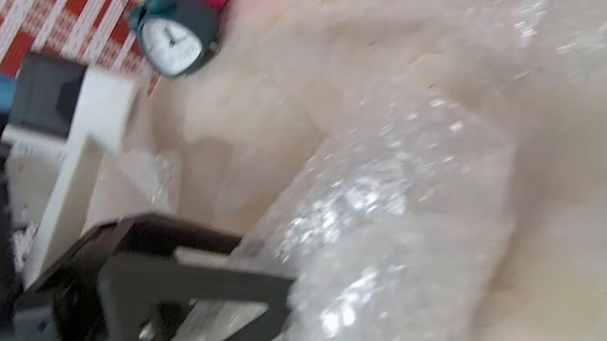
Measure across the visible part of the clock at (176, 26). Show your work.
Actual size ≈ 9.6 cm
Edges: (145, 57), (203, 1)
Apparent size = √((203 - 145)² + (57 - 1)²) = 81 px
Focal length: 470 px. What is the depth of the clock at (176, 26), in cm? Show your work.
Depth = focal length × actual size / apparent size = 470 × 9.6 / 81 = 55.7 cm
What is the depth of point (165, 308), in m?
0.200
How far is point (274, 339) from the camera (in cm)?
20.4
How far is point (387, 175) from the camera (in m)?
0.198
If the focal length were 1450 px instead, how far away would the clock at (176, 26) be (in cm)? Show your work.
Depth = focal length × actual size / apparent size = 1450 × 9.6 / 81 = 171.9 cm
